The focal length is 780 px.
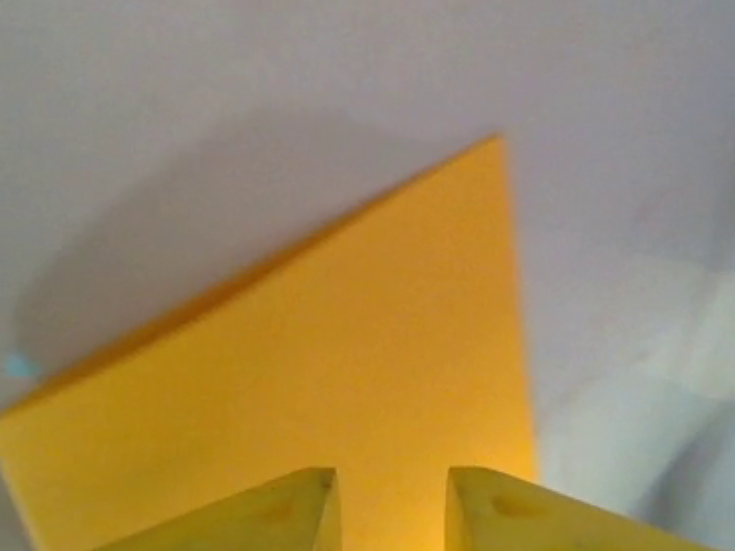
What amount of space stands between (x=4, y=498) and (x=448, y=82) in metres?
0.089

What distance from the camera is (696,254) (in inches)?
8.74

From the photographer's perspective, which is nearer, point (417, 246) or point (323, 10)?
point (323, 10)

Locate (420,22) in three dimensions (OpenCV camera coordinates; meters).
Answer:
(0.009, -0.040, 0.122)

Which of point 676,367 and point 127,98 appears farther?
point 676,367

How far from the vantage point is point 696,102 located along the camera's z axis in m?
0.201

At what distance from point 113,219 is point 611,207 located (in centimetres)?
12.4

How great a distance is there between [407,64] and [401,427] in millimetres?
63

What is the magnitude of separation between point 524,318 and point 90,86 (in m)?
0.104

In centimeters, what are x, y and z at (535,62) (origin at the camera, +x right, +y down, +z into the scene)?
(3.2, -4.1, 14.6)

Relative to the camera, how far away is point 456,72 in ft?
0.427

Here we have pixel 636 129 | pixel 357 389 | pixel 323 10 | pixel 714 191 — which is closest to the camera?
pixel 323 10

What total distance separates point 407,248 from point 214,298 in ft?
0.125

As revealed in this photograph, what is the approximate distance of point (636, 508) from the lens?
0.230 meters

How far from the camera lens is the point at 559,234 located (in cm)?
16.6

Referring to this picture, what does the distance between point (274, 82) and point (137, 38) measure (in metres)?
0.021

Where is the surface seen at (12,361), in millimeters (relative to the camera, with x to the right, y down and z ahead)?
(-39, 9, 88)

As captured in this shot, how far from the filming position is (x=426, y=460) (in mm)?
148

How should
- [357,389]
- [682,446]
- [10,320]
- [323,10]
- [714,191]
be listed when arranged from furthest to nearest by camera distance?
[682,446] > [714,191] > [357,389] > [323,10] > [10,320]

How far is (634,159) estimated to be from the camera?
0.183 metres

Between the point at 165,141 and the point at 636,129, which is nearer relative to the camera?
the point at 165,141

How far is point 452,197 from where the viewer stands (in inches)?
5.37

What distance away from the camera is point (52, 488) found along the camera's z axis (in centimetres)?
9.5
